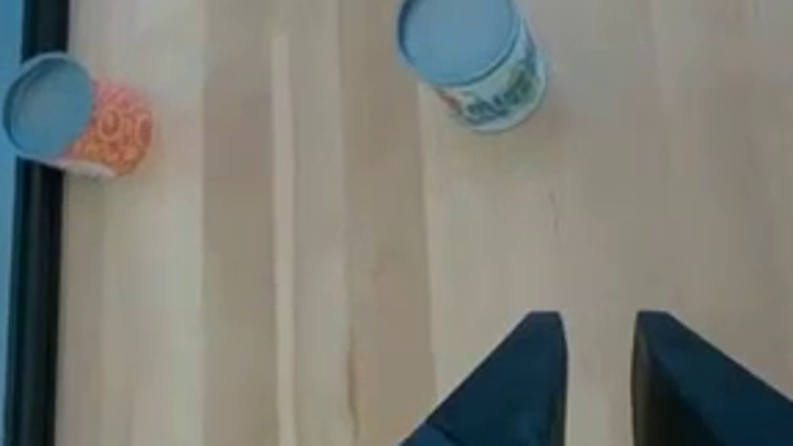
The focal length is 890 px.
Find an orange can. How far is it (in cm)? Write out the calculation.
Position in the image: (78, 119)
Endpoints: (53, 166), (97, 80)
Apparent span = √((97 - 53)² + (166 - 80)²) = 97 px
Physical span ≈ 5.6 cm
Depth = focal length × physical span / apparent span = 890 × 5.6 / 97 = 51.4 cm
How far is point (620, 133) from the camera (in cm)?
50.1
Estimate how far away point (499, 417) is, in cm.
7.5
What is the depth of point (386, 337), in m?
0.504
